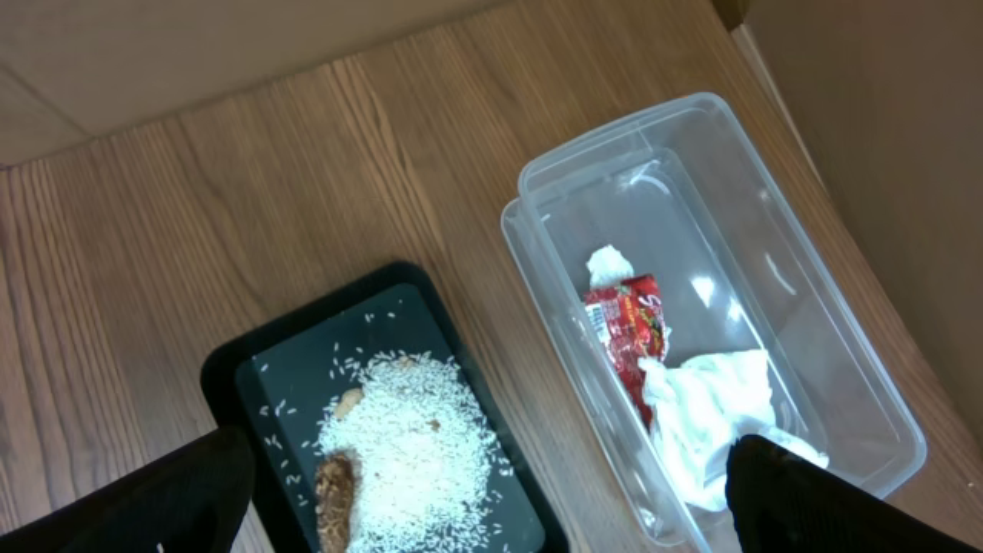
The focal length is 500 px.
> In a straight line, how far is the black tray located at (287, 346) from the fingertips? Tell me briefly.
Around 356 mm to the black tray.
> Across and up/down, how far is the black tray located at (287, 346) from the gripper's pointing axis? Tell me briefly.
Move the gripper 169 mm left and 157 mm down.
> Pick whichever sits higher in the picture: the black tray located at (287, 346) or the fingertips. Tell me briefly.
In the picture, the black tray located at (287, 346) appears higher than the fingertips.
